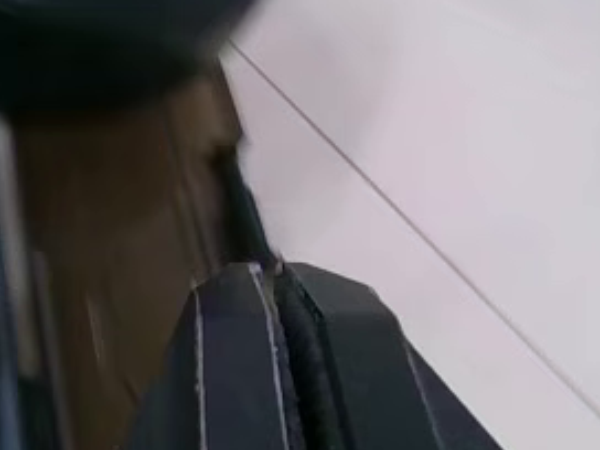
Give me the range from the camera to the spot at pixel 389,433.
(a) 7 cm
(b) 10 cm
(a)
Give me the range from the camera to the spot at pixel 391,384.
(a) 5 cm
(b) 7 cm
(b)
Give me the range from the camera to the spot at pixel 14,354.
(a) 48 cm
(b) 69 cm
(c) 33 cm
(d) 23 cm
(d)
